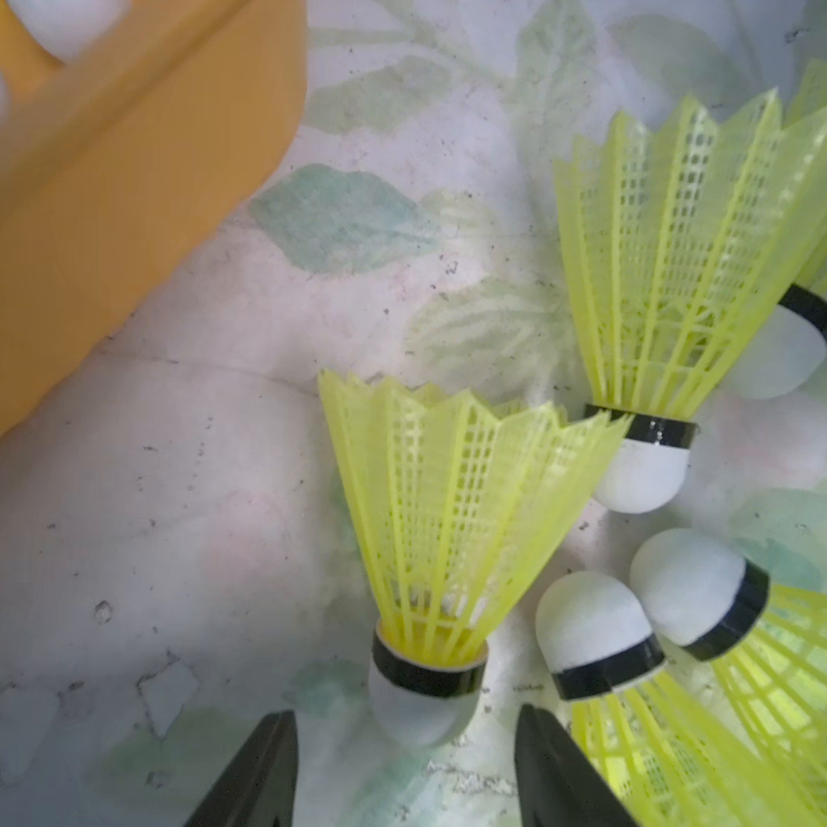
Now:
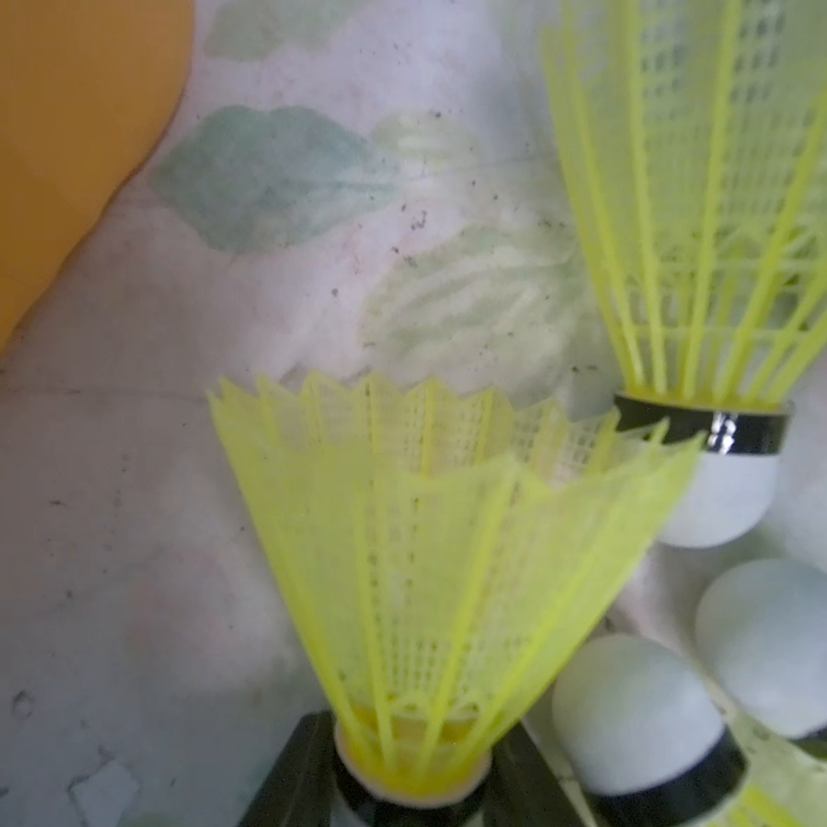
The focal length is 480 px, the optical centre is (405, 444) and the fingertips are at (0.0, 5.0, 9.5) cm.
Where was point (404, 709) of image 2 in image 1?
[416, 580]
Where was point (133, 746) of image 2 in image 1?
[196, 650]
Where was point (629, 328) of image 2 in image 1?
[599, 359]
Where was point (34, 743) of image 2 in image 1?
[110, 644]
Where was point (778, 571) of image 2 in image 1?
[685, 533]
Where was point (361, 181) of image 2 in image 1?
[411, 233]
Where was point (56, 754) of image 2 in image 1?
[128, 655]
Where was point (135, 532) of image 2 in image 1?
[213, 477]
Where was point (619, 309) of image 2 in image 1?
[594, 346]
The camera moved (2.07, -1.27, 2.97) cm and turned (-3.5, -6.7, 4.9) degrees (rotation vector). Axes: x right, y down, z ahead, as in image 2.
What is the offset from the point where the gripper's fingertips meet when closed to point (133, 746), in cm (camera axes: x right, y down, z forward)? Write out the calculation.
Match in image 1: (196, 650)
Lens distortion: small
Corrected for the turn = (196, 650) rotated by (3.5, 6.7, -4.9) degrees = (280, 622)
Parallax in x = 280 − 133 = 147 px
Pixels from centre = 280 − 405 = -125 px
Depth = (focal length × move right − pixels from centre × move ahead) ÷ parallax = (480 × 2.07 − (-125) × 2.97) ÷ 147 = (993.6 − (-371.25)) ÷ 147 = 1364.85 ÷ 147 = 9.3 cm
Right of the camera ≈ -5.3 cm
Down from the camera ≈ 5.4 cm
From the fingertips = (right, down, depth) − fingertips = (-5.3, 5.4, 9.3) − (0.0, 5.0, 9.5) = (-5.3, 0.4, -0.2) cm
Between the fingers? no
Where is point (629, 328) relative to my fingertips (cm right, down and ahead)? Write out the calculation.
Match in image 1: (599, 359)
Lens distortion: small
Corrected for the turn = (599, 359) rotated by (3.5, 6.7, -4.9) degrees = (661, 303)
Parallax in x = 661 − 629 = 32 px
Pixels from centre = 661 − 405 = 256 px
Depth = (focal length × move right − pixels from centre × move ahead) ÷ parallax = (480 × 2.07 − 256 × 2.97) ÷ 32 = (993.6 − 760.32) ÷ 32 = 233.28 ÷ 32 = 7.3 cm
Right of the camera = (x − centre x) × depth ÷ focal length = (629 − 405) × 7.3 ÷ 480 = 3.4 cm
Down from the camera = (y − centre y) × depth ÷ focal length = (328 − 444) × 7.3 ÷ 480 = -1.8 cm
From the fingertips = (right, down, depth) − fingertips = (3.4, -1.8, 7.3) − (0.0, 5.0, 9.5) = (3.4, -6.8, -2.2) cm
Between the fingers? no
